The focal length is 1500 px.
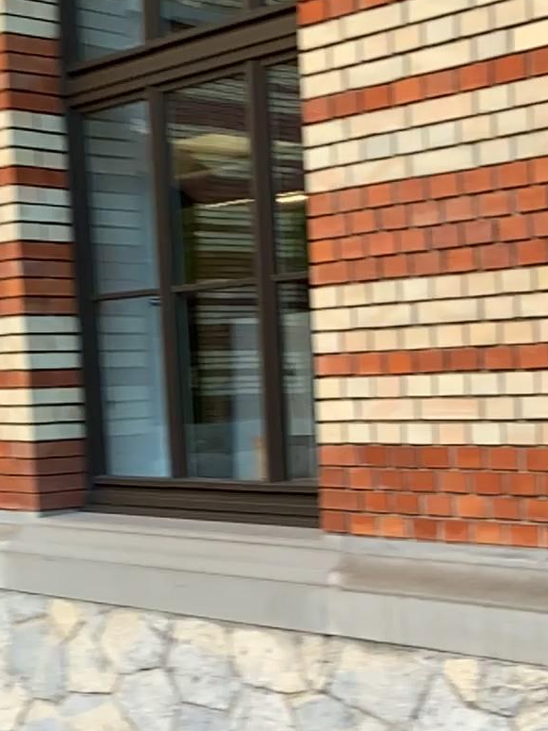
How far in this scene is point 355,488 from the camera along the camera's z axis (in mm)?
4646

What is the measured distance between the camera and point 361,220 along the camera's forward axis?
4.59 metres

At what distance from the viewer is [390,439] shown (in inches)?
178

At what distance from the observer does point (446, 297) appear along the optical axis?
4.33 meters

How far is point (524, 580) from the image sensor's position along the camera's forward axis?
4.07m

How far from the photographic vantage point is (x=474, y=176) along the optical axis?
423cm

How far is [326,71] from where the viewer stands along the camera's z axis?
4.69m
